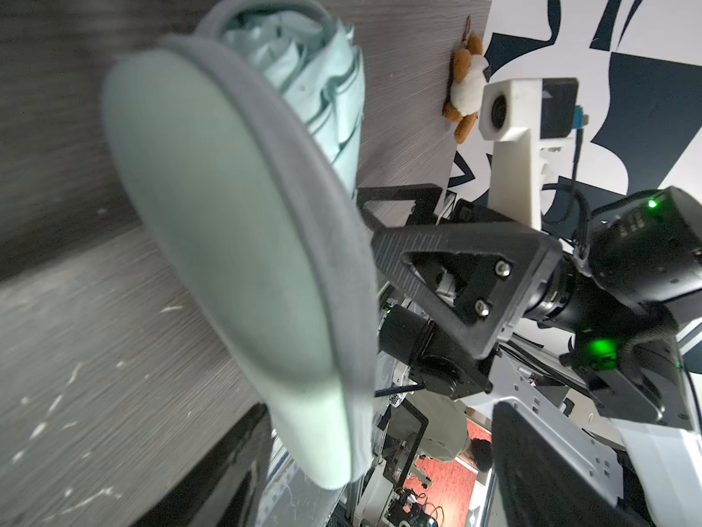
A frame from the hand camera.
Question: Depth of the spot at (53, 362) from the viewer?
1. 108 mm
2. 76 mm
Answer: 1.

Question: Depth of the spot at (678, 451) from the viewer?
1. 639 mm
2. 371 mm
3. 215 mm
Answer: 3.

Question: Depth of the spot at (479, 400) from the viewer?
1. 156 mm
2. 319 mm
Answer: 2.

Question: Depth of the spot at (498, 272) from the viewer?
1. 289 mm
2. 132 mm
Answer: 2.

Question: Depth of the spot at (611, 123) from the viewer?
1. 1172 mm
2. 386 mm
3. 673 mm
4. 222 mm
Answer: 2.

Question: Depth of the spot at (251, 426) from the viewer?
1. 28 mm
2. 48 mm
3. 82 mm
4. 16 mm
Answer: 3.

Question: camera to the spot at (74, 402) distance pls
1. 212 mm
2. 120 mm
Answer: 2.

